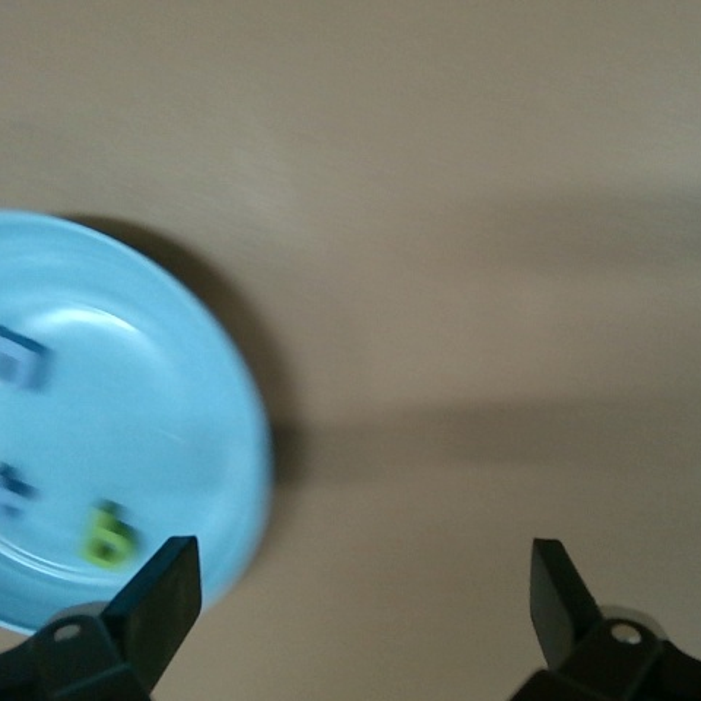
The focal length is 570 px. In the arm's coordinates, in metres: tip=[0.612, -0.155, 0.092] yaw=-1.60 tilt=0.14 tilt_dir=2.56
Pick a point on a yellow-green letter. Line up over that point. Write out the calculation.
Yellow-green letter: at (105, 535)
Going straight down, the gripper lands at: (393, 448)
Gap right in the picture ≈ -0.140 m
Gap up in the picture ≈ -0.042 m
Picture right, in the arm's axes = (cos(yaw), sin(yaw)) = (cos(-1.60), sin(-1.60)) = (-0.029, -1.000)
Picture up, in the arm's axes = (-sin(yaw), cos(yaw)) = (1.000, -0.029)
Move = gap right * picture right + gap up * picture up = -0.140 * (-0.029, -1.000) + (-0.042) * (1.000, -0.029) = (-0.038, 0.141) m
Target = tip + move = (0.612, -0.155) + (-0.038, 0.141) = (0.574, -0.014) m
Distance to move = sqrt((-0.038)^2 + 0.141^2) = 0.146 m
Lined up to begin with (within 0.02 m)? 0.146 >= 0.02, so no
